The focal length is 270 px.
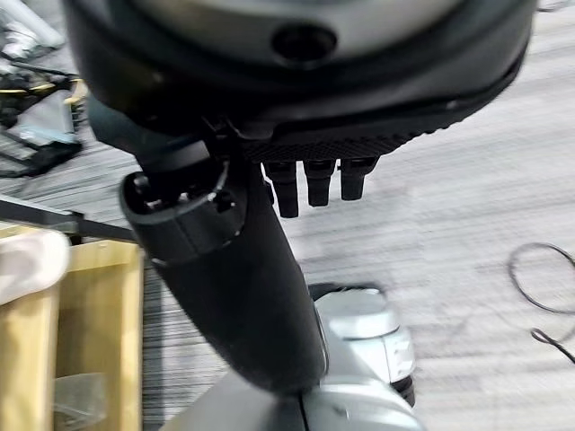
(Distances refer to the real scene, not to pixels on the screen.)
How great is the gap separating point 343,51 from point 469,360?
0.620 meters

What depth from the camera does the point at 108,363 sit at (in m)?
0.569

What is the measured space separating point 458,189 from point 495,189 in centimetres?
6.6

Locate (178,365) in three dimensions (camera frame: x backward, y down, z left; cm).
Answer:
(-63.4, 33.4, 25.3)

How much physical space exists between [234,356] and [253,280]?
1.34 inches

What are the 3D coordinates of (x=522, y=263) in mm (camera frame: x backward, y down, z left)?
(-511, 77, -442)

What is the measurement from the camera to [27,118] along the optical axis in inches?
35.63

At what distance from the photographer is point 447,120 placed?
0.062 meters

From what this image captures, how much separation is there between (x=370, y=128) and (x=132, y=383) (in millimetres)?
690

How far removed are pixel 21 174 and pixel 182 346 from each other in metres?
0.782

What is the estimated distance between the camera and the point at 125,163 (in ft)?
2.660

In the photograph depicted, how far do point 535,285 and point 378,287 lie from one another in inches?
10.81

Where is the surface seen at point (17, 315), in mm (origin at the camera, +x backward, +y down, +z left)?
(-404, 140, 405)

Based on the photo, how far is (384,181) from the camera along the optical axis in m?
0.622

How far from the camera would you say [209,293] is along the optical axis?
0.084m

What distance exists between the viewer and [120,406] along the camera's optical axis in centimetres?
54.4

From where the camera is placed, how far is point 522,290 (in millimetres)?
500

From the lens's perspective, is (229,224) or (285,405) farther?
(285,405)

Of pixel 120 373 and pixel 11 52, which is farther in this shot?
pixel 11 52

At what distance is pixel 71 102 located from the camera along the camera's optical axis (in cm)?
90.1

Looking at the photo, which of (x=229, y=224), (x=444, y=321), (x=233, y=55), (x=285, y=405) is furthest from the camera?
(x=444, y=321)

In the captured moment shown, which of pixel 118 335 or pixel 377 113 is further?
pixel 118 335

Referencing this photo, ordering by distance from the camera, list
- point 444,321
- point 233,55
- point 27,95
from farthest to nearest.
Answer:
point 27,95 → point 444,321 → point 233,55
